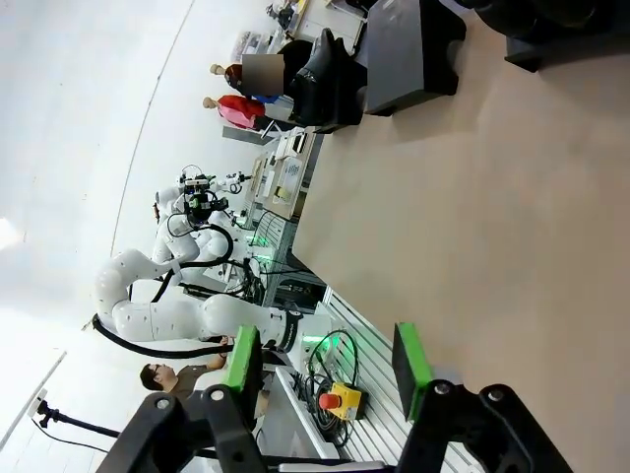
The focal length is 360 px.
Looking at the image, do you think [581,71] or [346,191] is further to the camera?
[346,191]

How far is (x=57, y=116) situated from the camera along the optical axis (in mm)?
3447

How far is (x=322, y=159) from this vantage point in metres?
1.133

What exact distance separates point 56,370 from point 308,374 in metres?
3.536

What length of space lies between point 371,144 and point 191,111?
388.2 cm

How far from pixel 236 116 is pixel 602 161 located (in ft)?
14.556

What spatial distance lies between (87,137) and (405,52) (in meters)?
4.414

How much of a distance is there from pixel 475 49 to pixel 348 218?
0.462 metres

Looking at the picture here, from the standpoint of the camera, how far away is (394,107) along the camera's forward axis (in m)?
0.672

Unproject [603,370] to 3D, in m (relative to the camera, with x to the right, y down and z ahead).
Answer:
(0.236, 0.103, 0.208)

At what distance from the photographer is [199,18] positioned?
3.799 metres

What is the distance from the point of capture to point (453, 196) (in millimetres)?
468

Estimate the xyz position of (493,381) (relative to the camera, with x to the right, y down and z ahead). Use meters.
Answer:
(0.186, 0.144, 0.320)

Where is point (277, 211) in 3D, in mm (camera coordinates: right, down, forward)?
(-245, -204, 2232)

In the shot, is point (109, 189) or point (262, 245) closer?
point (262, 245)

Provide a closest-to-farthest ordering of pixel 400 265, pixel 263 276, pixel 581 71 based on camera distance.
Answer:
pixel 581 71
pixel 400 265
pixel 263 276

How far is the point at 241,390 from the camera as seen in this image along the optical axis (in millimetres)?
118

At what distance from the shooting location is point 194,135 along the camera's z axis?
4066 mm

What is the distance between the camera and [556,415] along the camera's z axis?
23.7 cm

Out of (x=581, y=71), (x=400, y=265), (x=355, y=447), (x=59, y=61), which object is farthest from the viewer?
(x=59, y=61)

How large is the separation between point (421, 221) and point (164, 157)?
161.95 inches

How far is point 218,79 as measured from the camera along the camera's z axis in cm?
404.2

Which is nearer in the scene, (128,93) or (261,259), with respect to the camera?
(261,259)
